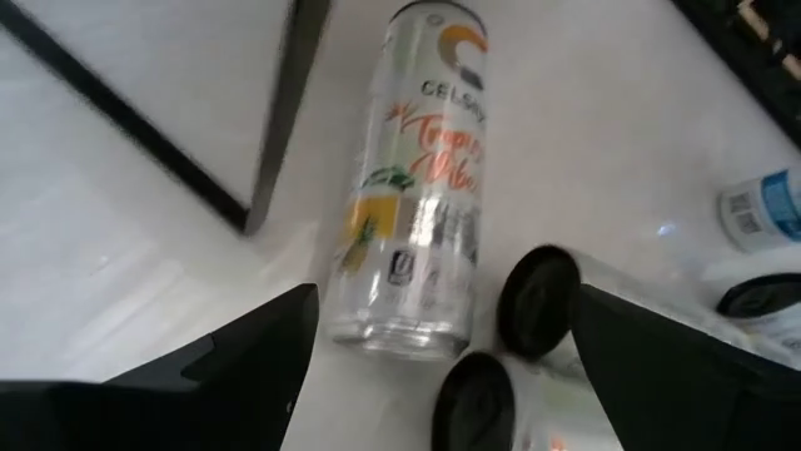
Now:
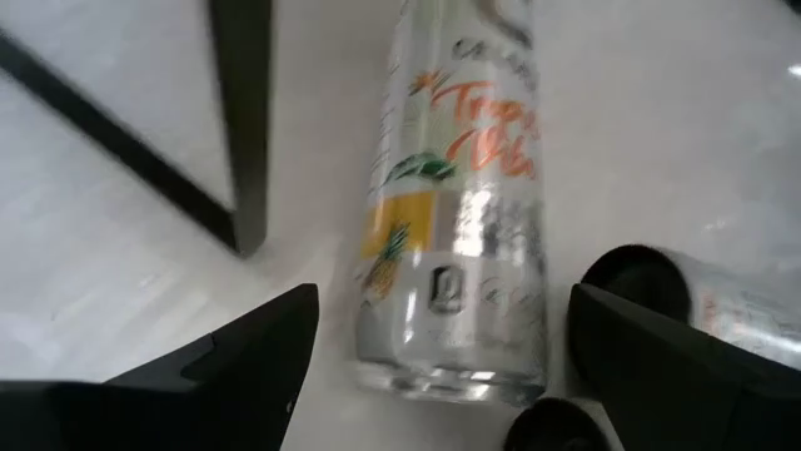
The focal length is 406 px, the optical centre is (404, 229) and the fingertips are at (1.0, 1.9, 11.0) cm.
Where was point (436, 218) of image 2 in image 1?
[398, 216]
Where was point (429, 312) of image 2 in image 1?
[388, 283]
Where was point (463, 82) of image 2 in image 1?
[426, 114]
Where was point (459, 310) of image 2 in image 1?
[409, 282]
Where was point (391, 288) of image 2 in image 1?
[361, 266]
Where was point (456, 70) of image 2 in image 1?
[421, 105]
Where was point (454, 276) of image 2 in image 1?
[408, 258]
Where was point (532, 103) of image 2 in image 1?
[478, 133]
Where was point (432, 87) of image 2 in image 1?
[402, 116]
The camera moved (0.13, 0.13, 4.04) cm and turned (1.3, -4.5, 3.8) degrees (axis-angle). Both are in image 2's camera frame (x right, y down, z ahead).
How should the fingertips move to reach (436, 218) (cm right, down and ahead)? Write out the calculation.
Match in image 1: (398, 216)
Lens distortion: small
With the camera's turn undone = (398, 216) rotated by (-1.3, 4.5, -3.8) degrees = (429, 225)
Parallax in x = 429 - 436 = -7 px, too small to triangulate
Depth ~ 10.9 cm
Right of the camera = (x - centre x) * depth / focal length = (436 - 404) * 10.9 / 406 = 0.9 cm
Down from the camera = (y - centre y) * depth / focal length = (218 - 229) * 10.9 / 406 = -0.3 cm
From the fingertips = (right, down, depth) - fingertips = (0.9, -0.3, 10.9) - (1.0, 1.9, 11.0) = (-0.1, -2.2, -0.1) cm
Would closing now pinch that exact spot? no
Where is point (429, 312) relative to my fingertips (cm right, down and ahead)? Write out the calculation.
Match in image 1: (388, 283)
Lens distortion: small
With the camera's turn undone = (388, 283) rotated by (-1.3, 4.5, -3.8) degrees = (424, 292)
Parallax in y = 292 - 312 = -20 px
Pixels from centre = 292 - 229 = 63 px
Depth = (focal length * move down - pixels from centre * move ahead) / parallax = (406 * 0.13 - 63 * 4.04) / (-20) = (52.78 - 254.52) / (-20) = -201.74 / (-20) = 10.1 cm
Right of the camera = (x - centre x) * depth / focal length = (429 - 404) * 10.1 / 406 = 0.6 cm
Down from the camera = (y - centre y) * depth / focal length = (312 - 229) * 10.1 / 406 = 2.1 cm
From the fingertips = (right, down, depth) - fingertips = (0.6, 2.1, 10.1) - (1.0, 1.9, 11.0) = (-0.4, 0.2, -0.9) cm
Would closing now pinch that exact spot? yes
